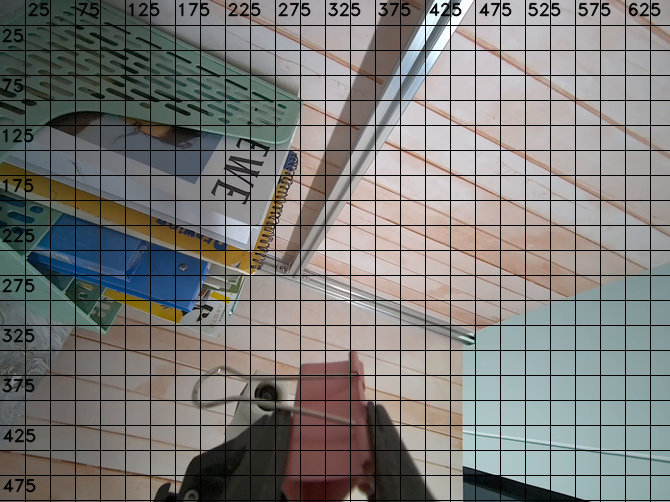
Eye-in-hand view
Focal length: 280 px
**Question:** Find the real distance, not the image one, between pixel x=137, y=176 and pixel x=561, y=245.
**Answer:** Approximately 63.1 cm.

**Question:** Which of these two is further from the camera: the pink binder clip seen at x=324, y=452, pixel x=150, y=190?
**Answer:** It's pixel x=150, y=190.

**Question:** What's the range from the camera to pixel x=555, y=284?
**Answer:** 60.4 cm, roughly.

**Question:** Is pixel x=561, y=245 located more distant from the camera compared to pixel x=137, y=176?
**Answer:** yes

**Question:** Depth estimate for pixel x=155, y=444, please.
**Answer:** Around 52.3 cm.

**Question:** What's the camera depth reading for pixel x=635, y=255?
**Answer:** Roughly 50.2 cm.

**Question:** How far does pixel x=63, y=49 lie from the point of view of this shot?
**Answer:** I'd estimate 26.1 cm.

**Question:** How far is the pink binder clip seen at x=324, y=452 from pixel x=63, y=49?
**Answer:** approx 38.8 cm

